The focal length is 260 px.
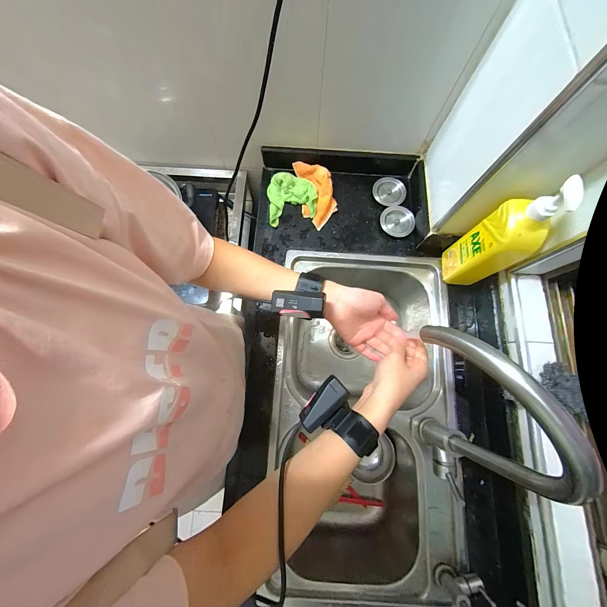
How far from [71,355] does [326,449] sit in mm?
259

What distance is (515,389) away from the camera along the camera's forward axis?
234 mm

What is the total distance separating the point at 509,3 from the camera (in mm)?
373

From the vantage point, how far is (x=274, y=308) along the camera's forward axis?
0.329 m

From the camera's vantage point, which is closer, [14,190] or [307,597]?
[14,190]

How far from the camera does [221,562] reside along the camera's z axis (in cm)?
23.8

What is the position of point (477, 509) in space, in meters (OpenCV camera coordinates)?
(0.348, 0.412, 0.513)

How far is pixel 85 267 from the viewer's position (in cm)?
17.4

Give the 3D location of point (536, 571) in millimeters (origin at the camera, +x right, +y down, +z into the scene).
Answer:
(386, 444, 425)

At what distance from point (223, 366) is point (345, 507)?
58.3 centimetres

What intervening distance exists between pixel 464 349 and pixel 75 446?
0.329 m

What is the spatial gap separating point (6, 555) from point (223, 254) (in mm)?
300

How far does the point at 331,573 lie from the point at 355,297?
568 mm

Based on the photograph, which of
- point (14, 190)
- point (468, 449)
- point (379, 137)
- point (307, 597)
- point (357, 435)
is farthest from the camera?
point (379, 137)

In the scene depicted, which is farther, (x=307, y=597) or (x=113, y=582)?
(x=307, y=597)

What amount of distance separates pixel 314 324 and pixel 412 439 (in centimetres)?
39.2

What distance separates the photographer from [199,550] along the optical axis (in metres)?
0.241

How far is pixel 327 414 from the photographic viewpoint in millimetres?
312

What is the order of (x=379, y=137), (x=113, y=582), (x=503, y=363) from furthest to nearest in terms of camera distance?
(x=379, y=137) → (x=503, y=363) → (x=113, y=582)

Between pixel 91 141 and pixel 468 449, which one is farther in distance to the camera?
pixel 468 449

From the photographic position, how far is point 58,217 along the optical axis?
0.167 meters

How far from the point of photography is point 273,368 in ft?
1.870

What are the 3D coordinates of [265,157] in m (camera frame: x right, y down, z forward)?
(-0.101, -0.384, 0.674)
